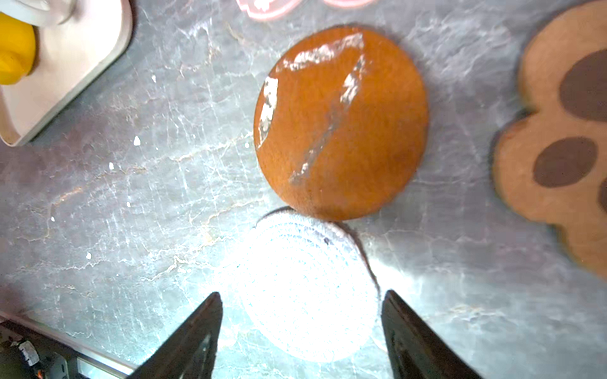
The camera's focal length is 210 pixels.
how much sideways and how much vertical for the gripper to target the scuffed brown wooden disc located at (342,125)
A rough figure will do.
28mm right, then 59mm up.

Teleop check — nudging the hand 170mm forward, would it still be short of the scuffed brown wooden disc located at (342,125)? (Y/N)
N.

